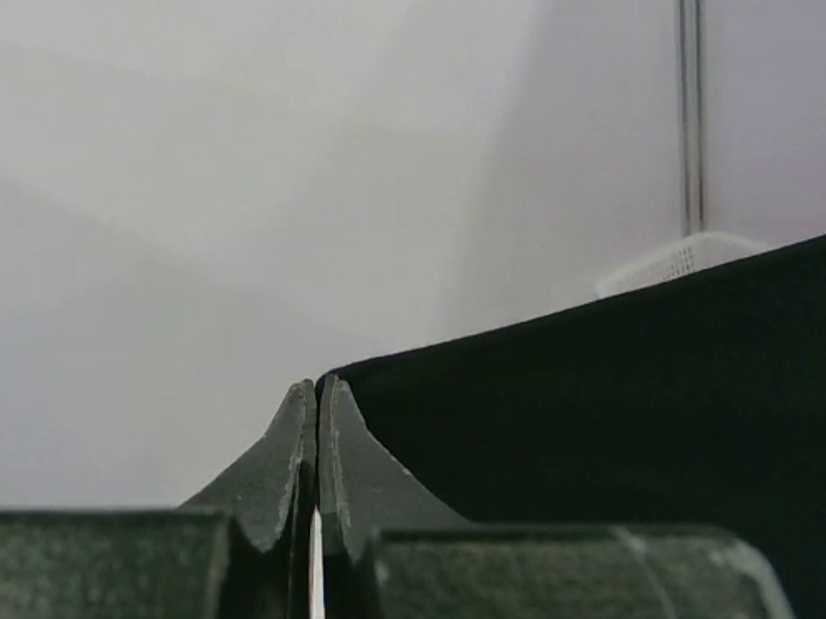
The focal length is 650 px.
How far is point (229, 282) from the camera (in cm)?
86.1
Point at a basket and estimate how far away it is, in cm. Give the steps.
Location: (707, 249)
Opposite edges: (597, 283), (741, 239)
Apparent size = √((741 - 597)² + (283 - 239)²) = 151 px
True size ≈ 25.0 cm
Distance from the camera = focal length · true size / apparent size = 650 · 25.0 / 151 = 107.6 cm
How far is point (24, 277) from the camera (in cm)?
76.1
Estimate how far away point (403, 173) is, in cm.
89.5
